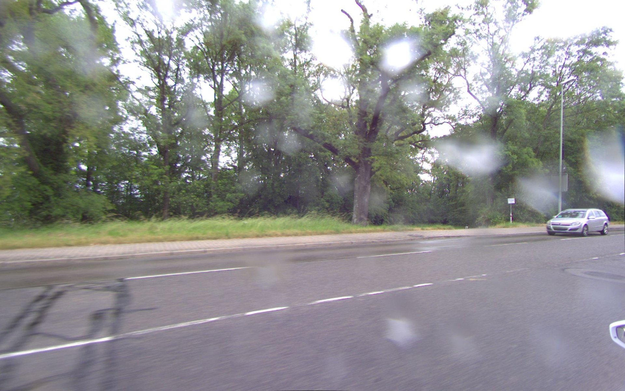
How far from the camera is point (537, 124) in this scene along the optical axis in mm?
29921

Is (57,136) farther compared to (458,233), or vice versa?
(57,136)

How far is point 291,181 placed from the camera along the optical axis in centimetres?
3201

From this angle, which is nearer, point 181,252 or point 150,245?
point 181,252

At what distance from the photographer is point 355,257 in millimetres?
8726

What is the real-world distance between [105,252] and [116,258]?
73 centimetres

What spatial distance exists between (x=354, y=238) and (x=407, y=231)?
13.7 feet

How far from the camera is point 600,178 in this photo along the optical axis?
35.3 meters

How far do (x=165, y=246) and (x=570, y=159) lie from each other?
1384 inches

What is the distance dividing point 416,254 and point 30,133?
2069 centimetres

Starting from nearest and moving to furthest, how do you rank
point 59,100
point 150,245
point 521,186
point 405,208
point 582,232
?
point 150,245 → point 59,100 → point 582,232 → point 521,186 → point 405,208

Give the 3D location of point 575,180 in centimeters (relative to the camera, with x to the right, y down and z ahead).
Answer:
(2428, -155, 2983)

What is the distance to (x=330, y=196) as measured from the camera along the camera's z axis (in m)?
33.9

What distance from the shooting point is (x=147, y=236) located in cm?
1149

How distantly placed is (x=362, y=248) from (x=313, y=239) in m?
2.54

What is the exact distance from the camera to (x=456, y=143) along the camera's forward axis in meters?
28.3

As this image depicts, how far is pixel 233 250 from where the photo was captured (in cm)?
1016

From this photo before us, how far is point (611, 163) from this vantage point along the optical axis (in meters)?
36.1

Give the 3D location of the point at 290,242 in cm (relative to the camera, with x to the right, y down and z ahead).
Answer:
(-89, 158, 1183)

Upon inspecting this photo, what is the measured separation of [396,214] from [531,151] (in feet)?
146

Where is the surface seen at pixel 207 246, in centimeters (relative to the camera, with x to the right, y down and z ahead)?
(-349, 151, 1040)

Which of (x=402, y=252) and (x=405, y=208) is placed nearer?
(x=402, y=252)

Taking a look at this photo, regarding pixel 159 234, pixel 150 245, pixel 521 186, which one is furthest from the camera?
pixel 521 186
